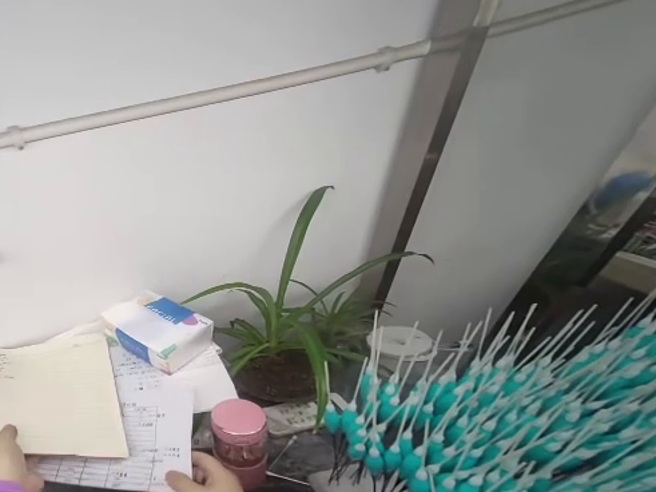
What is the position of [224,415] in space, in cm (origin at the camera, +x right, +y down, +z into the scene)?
(-8.9, 23.5, 44.1)

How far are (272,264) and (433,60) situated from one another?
1.135ft

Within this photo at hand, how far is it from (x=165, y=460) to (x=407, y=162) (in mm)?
577

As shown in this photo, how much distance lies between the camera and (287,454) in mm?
608

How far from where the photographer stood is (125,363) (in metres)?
0.507

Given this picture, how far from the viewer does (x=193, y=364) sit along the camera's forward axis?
534 millimetres

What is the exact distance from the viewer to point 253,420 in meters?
0.446

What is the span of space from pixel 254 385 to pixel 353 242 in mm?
342

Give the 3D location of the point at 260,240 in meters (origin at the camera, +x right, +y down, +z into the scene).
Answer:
(-0.087, -0.015, 0.671)

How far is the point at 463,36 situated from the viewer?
0.592m

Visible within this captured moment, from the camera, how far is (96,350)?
0.512m

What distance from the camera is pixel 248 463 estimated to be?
510mm

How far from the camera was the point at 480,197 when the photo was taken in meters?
0.891

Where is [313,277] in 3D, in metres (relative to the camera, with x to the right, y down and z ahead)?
(-0.019, 0.068, 0.819)

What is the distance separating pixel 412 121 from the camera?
67.9 cm
